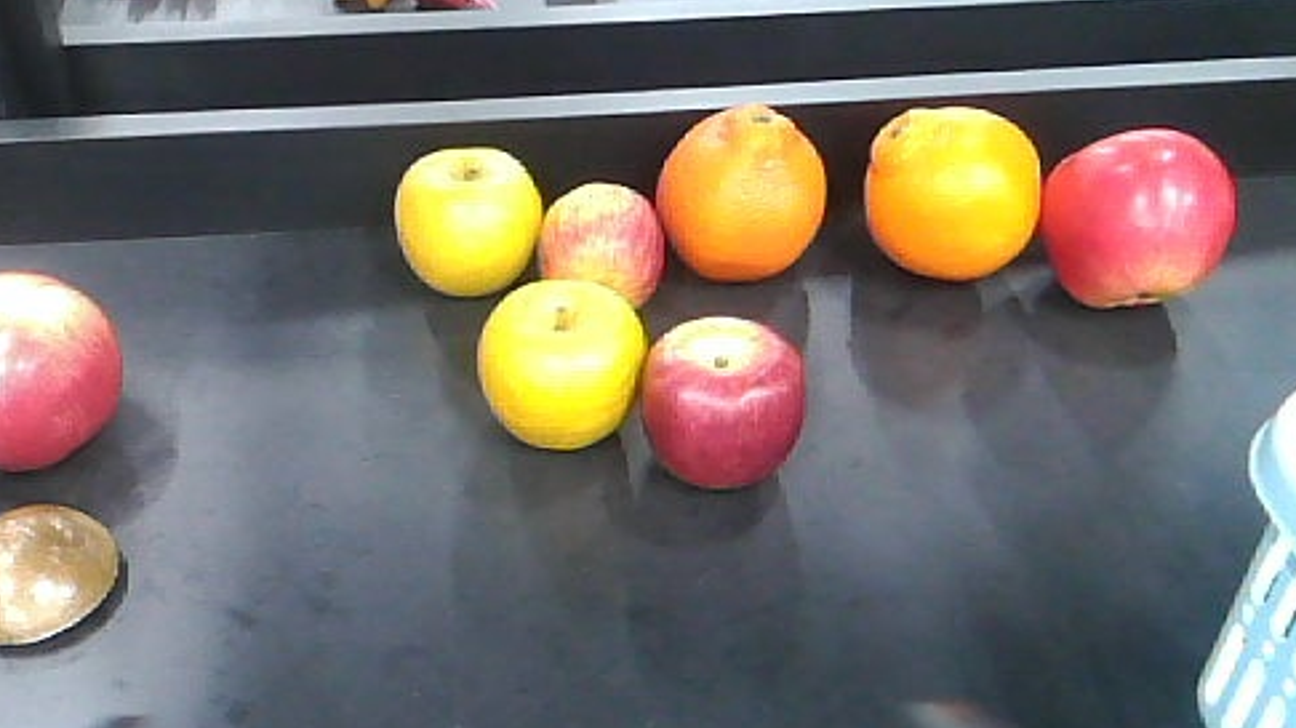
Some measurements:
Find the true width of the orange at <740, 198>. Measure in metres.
The orange at <740, 198>: about 0.090 metres.
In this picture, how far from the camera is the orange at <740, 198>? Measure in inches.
Somewhere near 27.4 inches.
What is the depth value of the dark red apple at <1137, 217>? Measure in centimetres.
Depth: 67.1 centimetres.
